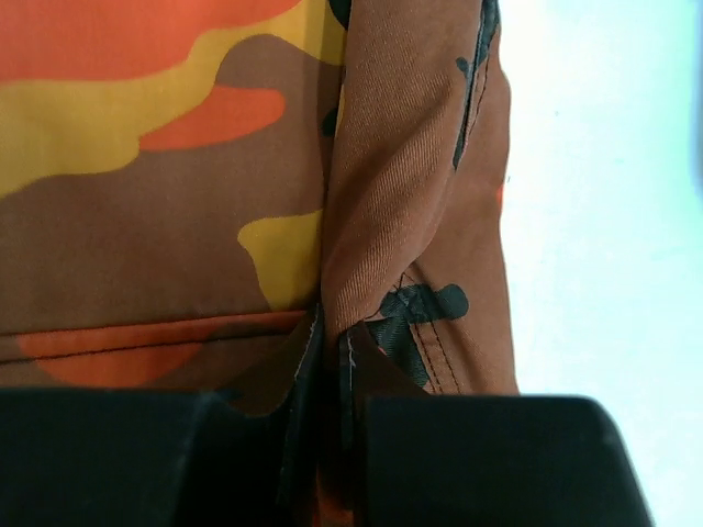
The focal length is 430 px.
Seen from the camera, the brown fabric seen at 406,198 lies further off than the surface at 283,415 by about 62 mm.
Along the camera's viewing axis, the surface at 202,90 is 135 mm out.
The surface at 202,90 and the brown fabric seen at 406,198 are 73 mm apart.
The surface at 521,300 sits 208 mm from the camera.
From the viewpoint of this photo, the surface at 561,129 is 217 mm away.
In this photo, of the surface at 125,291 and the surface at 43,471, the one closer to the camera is the surface at 43,471.
